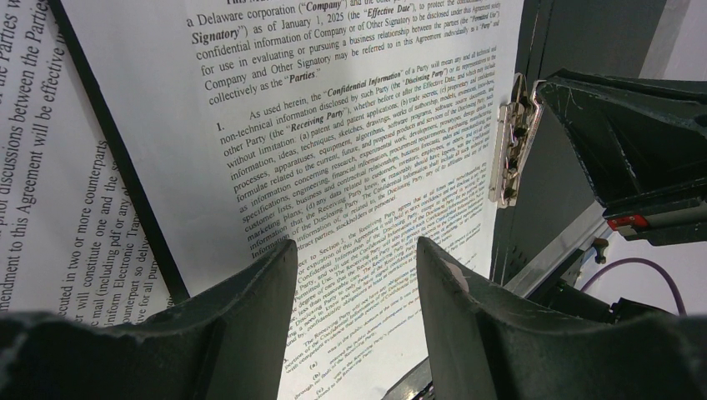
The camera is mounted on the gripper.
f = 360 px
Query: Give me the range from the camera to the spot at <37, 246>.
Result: 9.5cm.
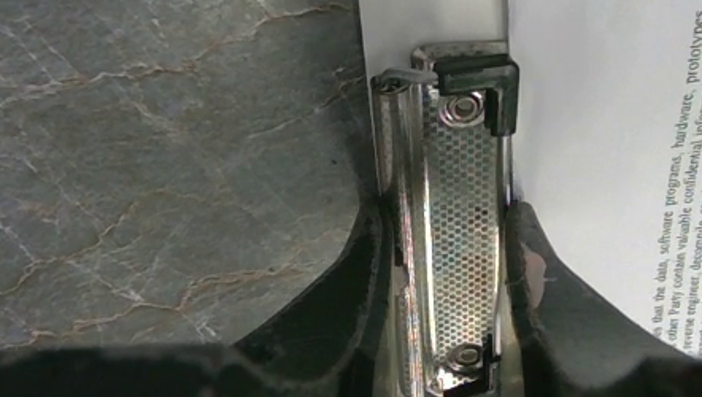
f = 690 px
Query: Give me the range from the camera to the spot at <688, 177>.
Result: 14.4cm.
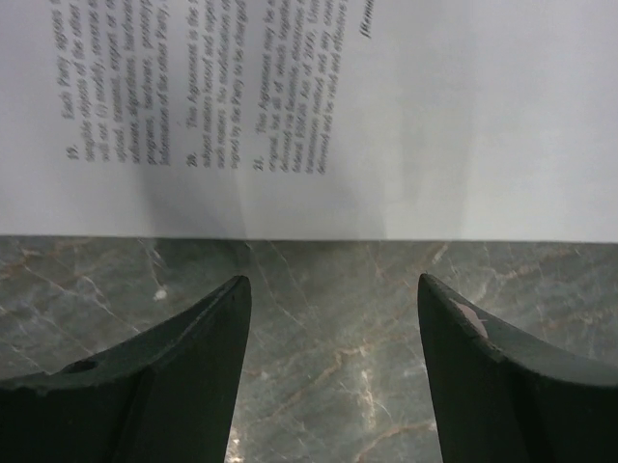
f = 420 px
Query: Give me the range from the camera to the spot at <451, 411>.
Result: 10.2cm.
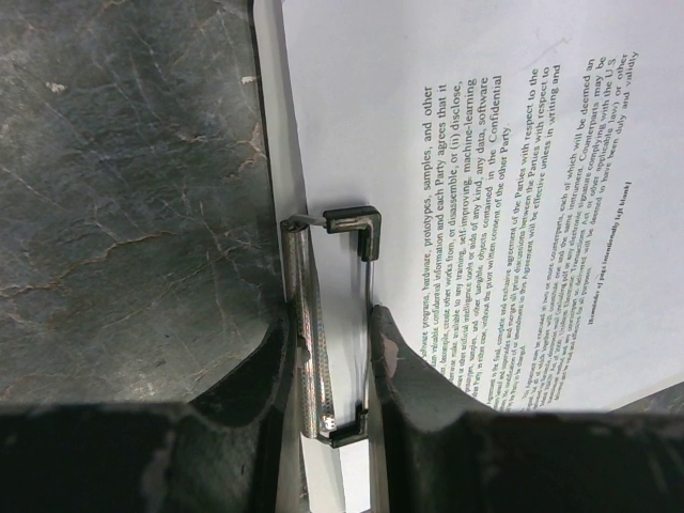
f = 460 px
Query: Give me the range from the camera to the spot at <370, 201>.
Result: 13.7cm.
